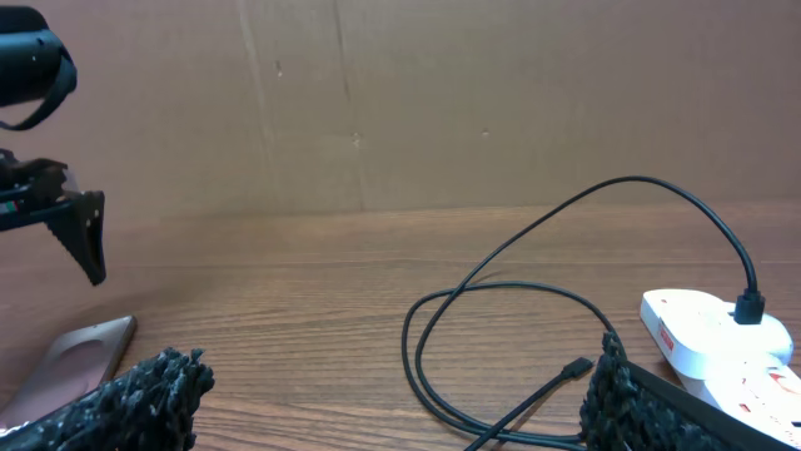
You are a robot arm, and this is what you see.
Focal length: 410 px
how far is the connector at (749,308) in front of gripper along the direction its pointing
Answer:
approx. 14.5 cm
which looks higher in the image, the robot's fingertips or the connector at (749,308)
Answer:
the connector at (749,308)
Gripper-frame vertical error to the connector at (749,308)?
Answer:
down by 8.8 cm
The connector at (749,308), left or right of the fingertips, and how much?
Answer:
right by 22.8 cm
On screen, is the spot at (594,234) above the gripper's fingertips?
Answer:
yes
